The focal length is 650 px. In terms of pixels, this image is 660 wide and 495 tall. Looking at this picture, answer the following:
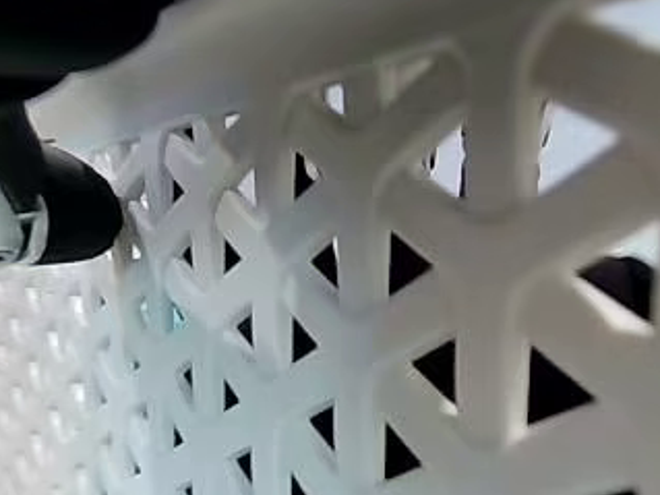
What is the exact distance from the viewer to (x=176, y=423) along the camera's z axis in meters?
0.125

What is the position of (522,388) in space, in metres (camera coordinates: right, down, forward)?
(0.022, 0.016, 0.073)

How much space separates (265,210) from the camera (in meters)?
0.100

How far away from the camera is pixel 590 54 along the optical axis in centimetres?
6.3

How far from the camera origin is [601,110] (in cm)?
6.3

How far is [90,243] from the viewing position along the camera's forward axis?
0.125m

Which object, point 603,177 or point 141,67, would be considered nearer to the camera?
point 603,177

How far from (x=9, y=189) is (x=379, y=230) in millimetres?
63

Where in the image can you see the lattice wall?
(536,450)

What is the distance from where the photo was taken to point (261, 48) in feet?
0.308

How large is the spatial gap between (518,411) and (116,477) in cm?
10.8

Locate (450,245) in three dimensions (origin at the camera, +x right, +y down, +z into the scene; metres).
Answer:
(0.014, 0.000, 0.077)

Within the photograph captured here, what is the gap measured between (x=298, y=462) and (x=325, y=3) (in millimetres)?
66

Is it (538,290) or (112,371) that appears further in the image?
(112,371)

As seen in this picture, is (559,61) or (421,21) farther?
(421,21)

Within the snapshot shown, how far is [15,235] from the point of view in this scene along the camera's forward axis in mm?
113

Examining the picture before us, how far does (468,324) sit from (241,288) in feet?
0.142

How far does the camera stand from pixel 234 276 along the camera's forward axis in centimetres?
10.7
